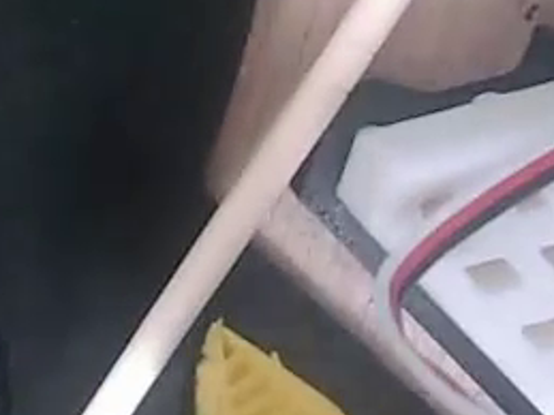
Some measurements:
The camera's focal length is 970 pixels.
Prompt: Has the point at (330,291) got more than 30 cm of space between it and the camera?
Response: No

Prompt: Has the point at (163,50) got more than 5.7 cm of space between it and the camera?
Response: Yes

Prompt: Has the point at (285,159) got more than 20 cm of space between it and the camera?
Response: No

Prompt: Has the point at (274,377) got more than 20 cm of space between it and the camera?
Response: No

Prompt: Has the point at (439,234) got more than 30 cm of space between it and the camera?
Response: No

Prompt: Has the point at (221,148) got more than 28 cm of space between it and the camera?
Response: No

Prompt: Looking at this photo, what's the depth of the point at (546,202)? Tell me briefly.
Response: The depth is 12.3 cm.

